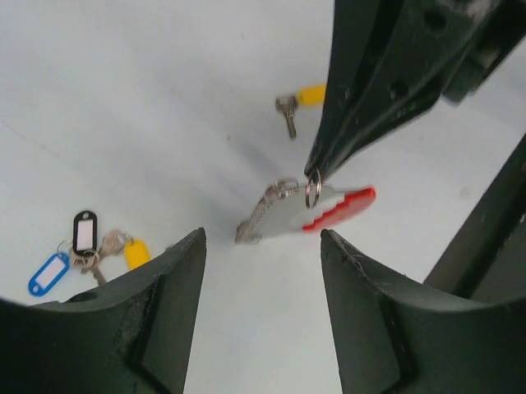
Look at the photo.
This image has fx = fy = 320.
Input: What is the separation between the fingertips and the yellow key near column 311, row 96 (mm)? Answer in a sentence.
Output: The straight-line distance between the gripper tips and the yellow key near column 311, row 96 is 251mm.
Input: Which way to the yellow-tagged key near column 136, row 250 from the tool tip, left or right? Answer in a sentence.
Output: To reach the yellow-tagged key near column 136, row 250, the hand has to go left.
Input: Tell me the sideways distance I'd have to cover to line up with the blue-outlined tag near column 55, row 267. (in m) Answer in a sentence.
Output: For the fingers to line up with the blue-outlined tag near column 55, row 267, the hand should shift 0.204m to the left.
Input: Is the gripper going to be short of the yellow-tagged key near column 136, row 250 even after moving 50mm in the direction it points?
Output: Yes.
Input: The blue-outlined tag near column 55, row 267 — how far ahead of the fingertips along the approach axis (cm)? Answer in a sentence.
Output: Along the tool axis, the blue-outlined tag near column 55, row 267 sits beyond the tool tip by 6.6cm.
